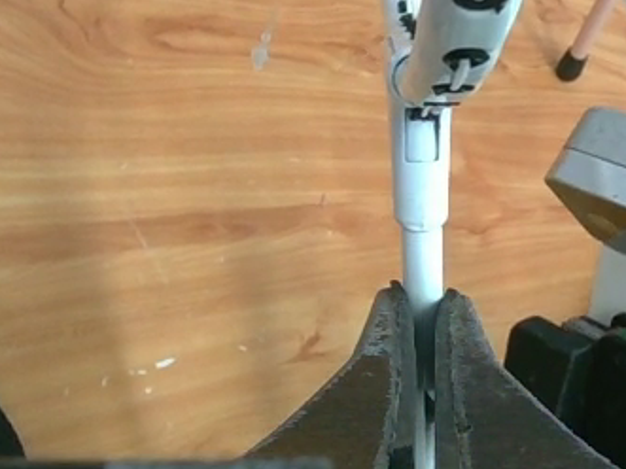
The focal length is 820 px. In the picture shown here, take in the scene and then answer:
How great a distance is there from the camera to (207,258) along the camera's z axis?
36.7 cm

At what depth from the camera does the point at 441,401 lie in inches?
3.79

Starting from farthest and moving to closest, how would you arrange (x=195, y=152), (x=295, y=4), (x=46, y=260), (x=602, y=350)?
(x=295, y=4), (x=195, y=152), (x=46, y=260), (x=602, y=350)

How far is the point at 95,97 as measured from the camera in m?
0.35

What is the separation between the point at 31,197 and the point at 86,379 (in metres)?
0.07

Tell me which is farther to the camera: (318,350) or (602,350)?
(318,350)

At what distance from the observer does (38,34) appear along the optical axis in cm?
34.6

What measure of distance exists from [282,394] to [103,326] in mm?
87

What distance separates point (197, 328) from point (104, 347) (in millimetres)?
41

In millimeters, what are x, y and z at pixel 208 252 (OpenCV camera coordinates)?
(-44, 8, 368)

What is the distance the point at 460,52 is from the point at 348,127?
37.0cm

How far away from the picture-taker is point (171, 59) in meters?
0.39

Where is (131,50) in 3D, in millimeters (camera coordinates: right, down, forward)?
(-78, -81, 373)

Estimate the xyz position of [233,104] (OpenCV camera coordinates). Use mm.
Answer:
(-37, -62, 402)

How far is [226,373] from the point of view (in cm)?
35.5

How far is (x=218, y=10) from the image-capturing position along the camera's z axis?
0.41 meters

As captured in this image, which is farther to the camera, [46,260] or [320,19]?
[320,19]

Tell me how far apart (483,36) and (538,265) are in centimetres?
47.2

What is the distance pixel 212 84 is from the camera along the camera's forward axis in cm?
39.6

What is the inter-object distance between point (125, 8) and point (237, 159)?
0.08 m

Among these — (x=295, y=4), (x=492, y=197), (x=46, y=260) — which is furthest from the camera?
(x=492, y=197)

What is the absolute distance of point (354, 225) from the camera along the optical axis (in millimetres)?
431

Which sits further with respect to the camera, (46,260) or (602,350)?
(46,260)
